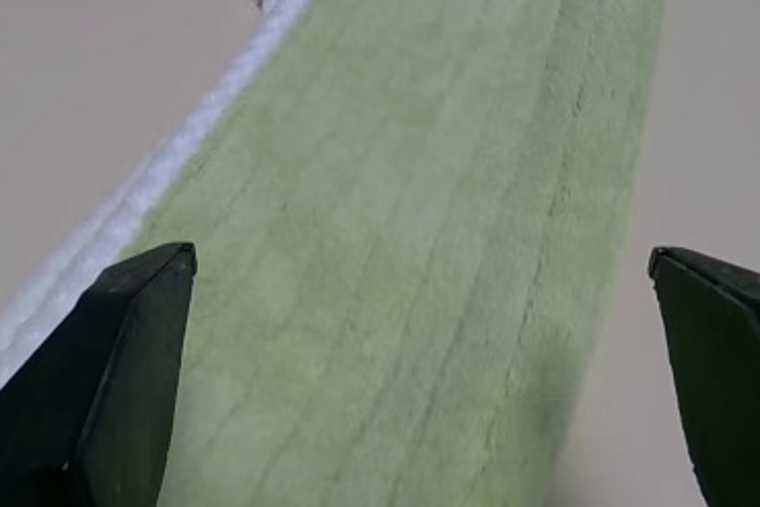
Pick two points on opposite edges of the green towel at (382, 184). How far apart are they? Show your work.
True span ≈ 12.4 cm
Edges: (201, 152), (623, 227)
Span in pixels = √((623 - 201)² + (227 - 152)²) = 429 px
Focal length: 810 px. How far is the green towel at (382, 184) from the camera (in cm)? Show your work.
Depth = focal length × true span / span in pixels = 810 × 12.4 / 429 = 23.4 cm
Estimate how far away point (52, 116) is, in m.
0.267
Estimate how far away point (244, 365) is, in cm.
19.5
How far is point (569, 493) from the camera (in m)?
0.173
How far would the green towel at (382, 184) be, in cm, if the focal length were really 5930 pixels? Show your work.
Depth = focal length × true span / span in pixels = 5930 × 12.4 / 429 = 171.4 cm
